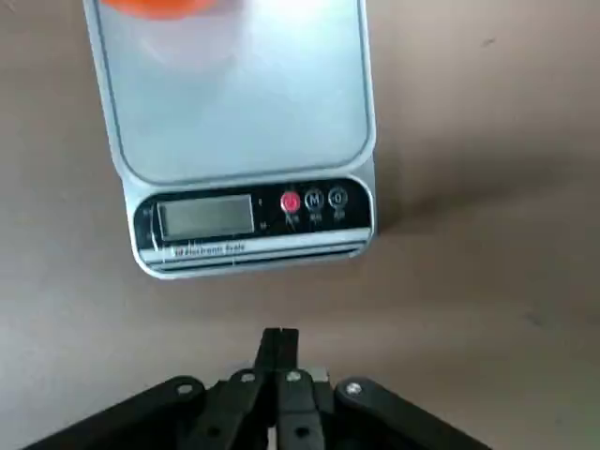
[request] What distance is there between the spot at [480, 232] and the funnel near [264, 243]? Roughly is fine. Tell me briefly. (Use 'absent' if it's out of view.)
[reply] absent
[request] At which pixel can you see the scale, and how far away, in inches? (Use 'absent' if it's out of view.)
[reply] [245, 112], 8 inches
[request] Depth estimate for the grey screen, please. Roughly is fine. Tell me briefly. (Use 'absent' if it's out of view.)
[reply] Close to 9 inches.
[request] Along the viewing direction, how far away is the spot at [107, 381]? Roughly is fine. Tell me briefly.
[reply] That's 10 inches.
[request] Tell me how far into the scene the spot at [106, 195] sits, measured from the camera. Roughly is fine. Tell me briefly.
[reply] Approximately 9 inches.
